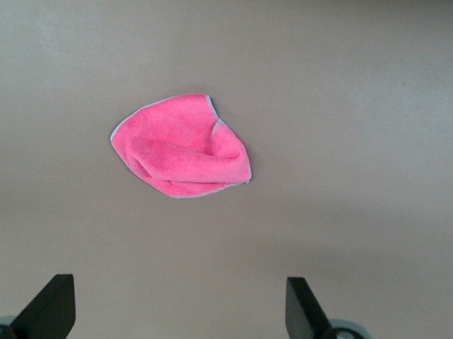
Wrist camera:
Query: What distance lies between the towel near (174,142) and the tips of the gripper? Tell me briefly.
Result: Looks like 40.2 cm.
